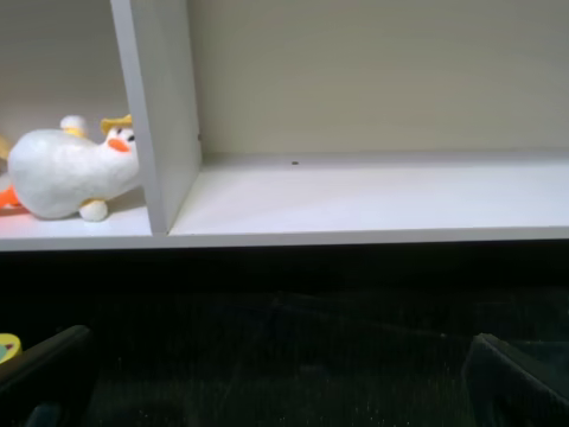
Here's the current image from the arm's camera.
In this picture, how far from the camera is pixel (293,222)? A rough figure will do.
It's about 13 in away.
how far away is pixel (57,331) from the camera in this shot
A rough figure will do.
That's 14 in.
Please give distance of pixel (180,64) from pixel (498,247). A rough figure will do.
Best guess: 16 in.
